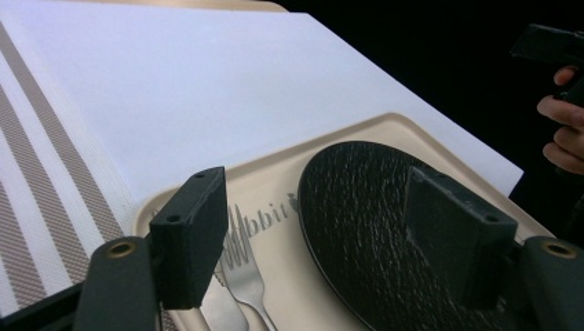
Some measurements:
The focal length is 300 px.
Q: What is the distance between the camera and the silver fork at (245,272)?
A: 20.4 cm
Q: What is the distance between the camera and the dark round plate at (365,213)?
A: 26.8 cm
Q: What is the distance between the camera and the surface at (237,145)?
A: 29.1 cm
Q: What is the distance between the camera and the surface at (581,152)?
A: 26.7 cm
Q: What is the distance between the camera and the beige tray at (276,171)?
A: 27.8 cm
Q: What is the distance between the camera and the surface at (167,251)?
A: 6.9 cm
